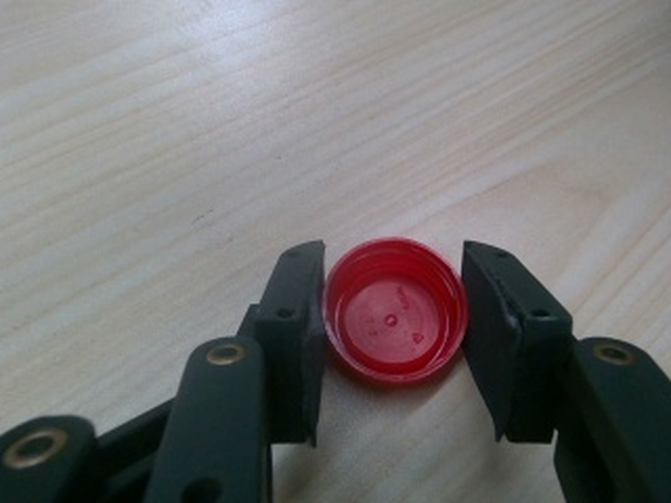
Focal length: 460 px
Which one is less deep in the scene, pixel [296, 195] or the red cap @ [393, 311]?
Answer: red cap @ [393, 311]
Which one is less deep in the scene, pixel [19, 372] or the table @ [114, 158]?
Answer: pixel [19, 372]
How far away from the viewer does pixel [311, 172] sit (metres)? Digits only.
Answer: 0.134
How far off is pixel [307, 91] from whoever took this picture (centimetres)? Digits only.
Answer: 14.9
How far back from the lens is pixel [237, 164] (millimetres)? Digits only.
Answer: 136
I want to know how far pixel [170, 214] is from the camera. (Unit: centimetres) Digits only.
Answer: 12.8
